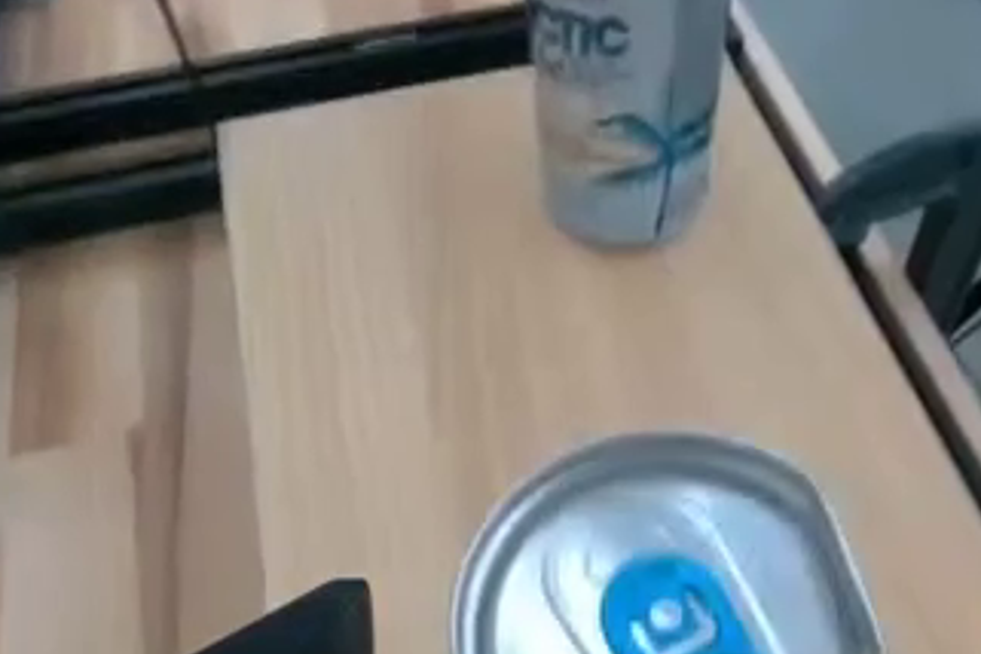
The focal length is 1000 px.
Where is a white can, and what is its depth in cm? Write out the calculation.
Pixel: (624, 41)
Endpoints: (536, 68), (719, 68)
Size in the image = 719 - 536 = 183 px
True size ~ 5.2 cm
Distance = focal length * true size / size in the image = 1000 * 5.2 / 183 = 28.4 cm
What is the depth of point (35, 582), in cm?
31.9
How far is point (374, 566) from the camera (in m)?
0.271
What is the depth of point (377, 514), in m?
0.280
